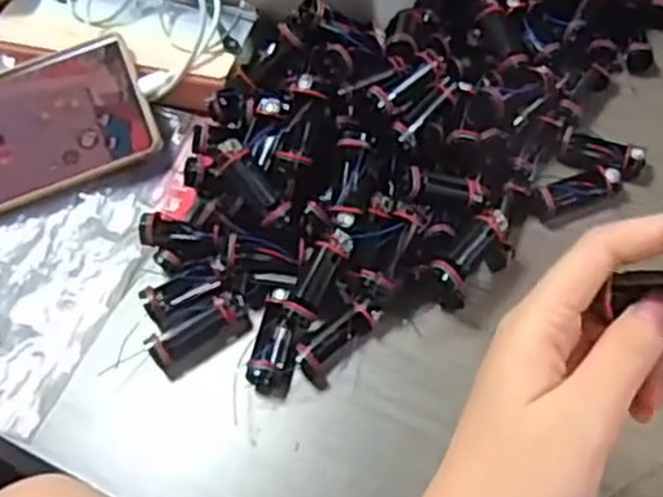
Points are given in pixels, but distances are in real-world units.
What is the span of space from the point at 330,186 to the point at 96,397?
0.153m

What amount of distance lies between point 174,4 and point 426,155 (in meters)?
0.192

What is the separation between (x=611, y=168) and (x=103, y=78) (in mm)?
289

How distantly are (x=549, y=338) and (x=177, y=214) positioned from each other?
256 mm

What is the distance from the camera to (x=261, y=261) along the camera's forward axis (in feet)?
1.394

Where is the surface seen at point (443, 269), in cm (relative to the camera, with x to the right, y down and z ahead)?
(5.4, 1.0, 38.9)

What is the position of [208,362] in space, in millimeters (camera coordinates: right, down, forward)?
(-61, 57, 424)

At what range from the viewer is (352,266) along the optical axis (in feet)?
1.346

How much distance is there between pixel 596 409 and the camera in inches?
9.37

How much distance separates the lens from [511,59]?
17.88 inches

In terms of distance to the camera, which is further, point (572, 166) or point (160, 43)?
point (160, 43)

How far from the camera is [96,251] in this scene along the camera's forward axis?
46.1 cm

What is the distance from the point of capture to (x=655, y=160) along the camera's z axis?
0.439m

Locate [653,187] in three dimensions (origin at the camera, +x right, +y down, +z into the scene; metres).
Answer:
(0.176, -0.033, 0.431)

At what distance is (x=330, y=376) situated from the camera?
406 millimetres

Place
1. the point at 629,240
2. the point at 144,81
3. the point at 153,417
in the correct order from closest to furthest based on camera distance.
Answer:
1. the point at 629,240
2. the point at 153,417
3. the point at 144,81

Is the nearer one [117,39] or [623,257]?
[623,257]

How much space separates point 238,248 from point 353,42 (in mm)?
122

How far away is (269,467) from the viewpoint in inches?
15.35

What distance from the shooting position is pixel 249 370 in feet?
1.311

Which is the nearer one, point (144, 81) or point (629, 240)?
point (629, 240)

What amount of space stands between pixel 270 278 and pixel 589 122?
0.203 m

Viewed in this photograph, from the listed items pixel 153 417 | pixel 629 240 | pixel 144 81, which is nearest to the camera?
pixel 629 240
